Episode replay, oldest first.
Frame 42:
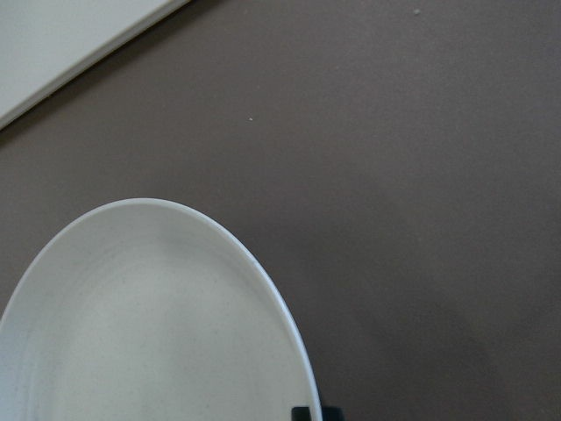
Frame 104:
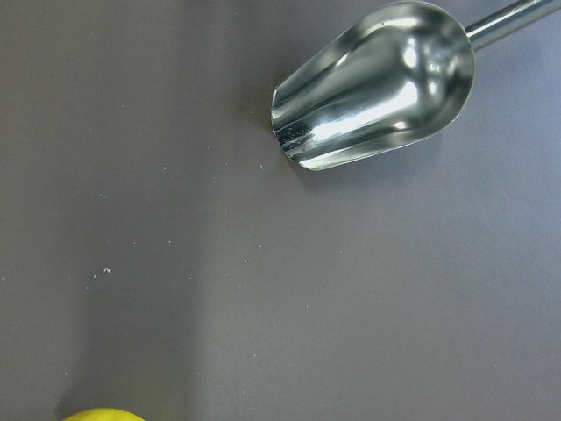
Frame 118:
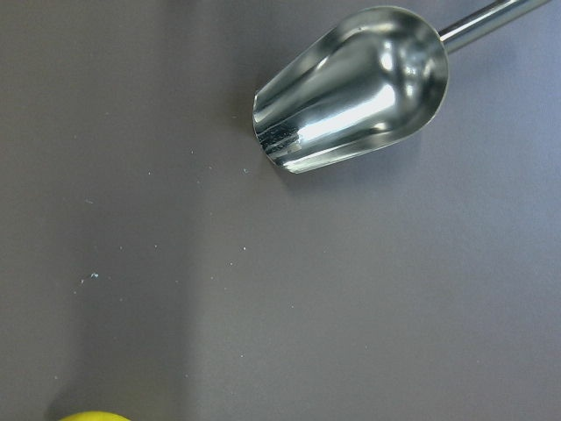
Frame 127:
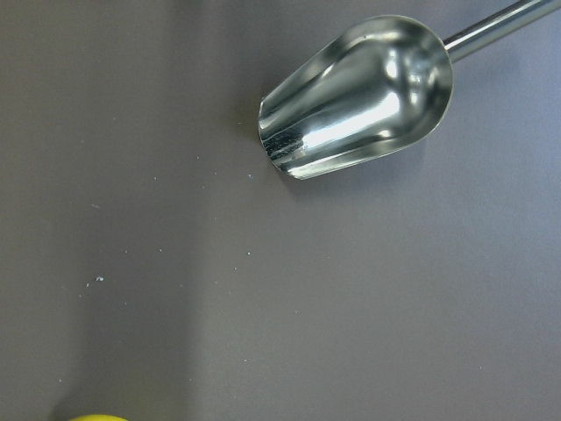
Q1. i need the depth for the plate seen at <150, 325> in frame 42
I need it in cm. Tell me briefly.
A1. About 21.6 cm.

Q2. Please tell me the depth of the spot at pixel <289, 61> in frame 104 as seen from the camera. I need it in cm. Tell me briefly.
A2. About 32.1 cm from the camera.

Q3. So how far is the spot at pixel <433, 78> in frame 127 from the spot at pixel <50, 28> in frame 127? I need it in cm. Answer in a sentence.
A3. It's about 30.0 cm.

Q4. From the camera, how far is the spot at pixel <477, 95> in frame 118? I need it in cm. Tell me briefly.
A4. 34.2 cm, roughly.

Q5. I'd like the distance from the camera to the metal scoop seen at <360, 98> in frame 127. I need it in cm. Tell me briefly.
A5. About 31.1 cm from the camera.

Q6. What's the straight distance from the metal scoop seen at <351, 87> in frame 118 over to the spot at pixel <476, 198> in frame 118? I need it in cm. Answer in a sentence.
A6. The distance is about 14.4 cm.

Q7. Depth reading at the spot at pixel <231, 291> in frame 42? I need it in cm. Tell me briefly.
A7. Maybe 20.2 cm.

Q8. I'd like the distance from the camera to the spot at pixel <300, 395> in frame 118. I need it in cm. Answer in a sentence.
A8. It's 33.5 cm away.

